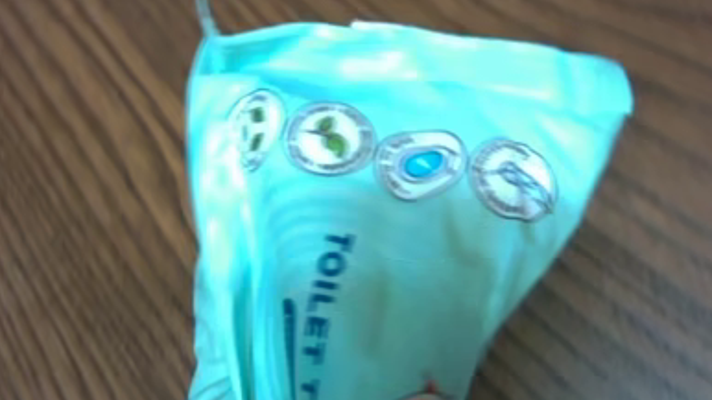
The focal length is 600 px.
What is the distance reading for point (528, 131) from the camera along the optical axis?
10.9 centimetres

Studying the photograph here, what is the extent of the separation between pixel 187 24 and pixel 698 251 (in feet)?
0.44

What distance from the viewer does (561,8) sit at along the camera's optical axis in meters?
0.14

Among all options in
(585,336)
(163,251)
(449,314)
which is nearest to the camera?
(449,314)

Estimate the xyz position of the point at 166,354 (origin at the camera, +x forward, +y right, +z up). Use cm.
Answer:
(13.0, -4.2, -3.4)

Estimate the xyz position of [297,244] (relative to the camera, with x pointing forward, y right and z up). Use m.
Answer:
(0.096, -0.009, -0.007)

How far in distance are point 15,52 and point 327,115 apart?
0.370ft

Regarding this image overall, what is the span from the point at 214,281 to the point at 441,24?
0.08m

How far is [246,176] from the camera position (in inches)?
4.16

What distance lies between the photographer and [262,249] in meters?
0.10

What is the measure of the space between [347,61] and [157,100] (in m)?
0.06

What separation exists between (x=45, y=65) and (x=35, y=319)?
7.1 cm

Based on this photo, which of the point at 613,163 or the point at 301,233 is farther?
the point at 613,163

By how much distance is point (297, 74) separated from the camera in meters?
0.11

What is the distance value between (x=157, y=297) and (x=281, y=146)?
0.05 meters

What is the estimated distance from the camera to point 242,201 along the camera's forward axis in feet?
0.35

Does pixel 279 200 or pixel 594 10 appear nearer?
pixel 279 200

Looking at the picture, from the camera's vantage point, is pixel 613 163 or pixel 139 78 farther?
pixel 139 78

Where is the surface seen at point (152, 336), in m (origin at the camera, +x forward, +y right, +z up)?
(0.132, -0.046, -0.031)

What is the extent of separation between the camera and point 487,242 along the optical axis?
3.92 inches

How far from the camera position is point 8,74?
16.6 centimetres

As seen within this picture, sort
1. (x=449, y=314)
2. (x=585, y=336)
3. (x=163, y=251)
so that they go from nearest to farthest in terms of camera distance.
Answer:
(x=449, y=314) → (x=585, y=336) → (x=163, y=251)

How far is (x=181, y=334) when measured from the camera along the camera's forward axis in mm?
131
